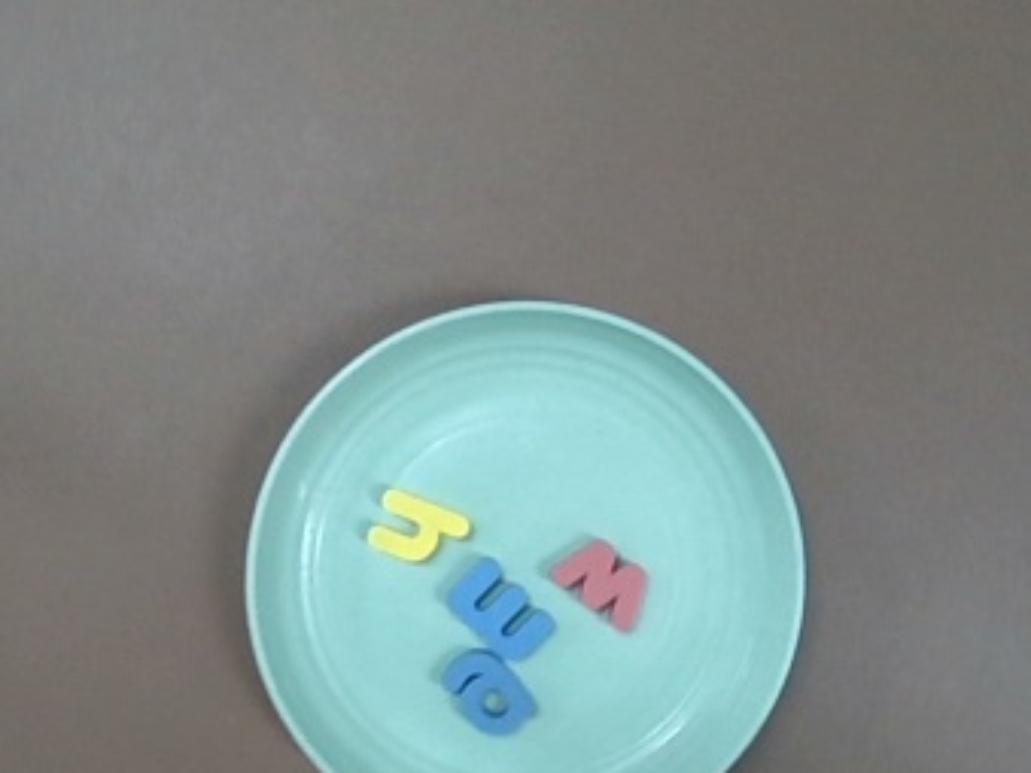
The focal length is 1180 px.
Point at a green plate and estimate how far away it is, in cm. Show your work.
Location: (564, 424)
Endpoints: (247, 578), (804, 578)
Size in the image = 804 − 247 = 557 px
Physical size ≈ 19.9 cm
Depth = focal length × physical size / size in the image = 1180 × 19.9 / 557 = 42.2 cm
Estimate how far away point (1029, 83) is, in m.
0.429
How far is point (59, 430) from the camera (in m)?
0.446
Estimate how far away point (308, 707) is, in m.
0.434
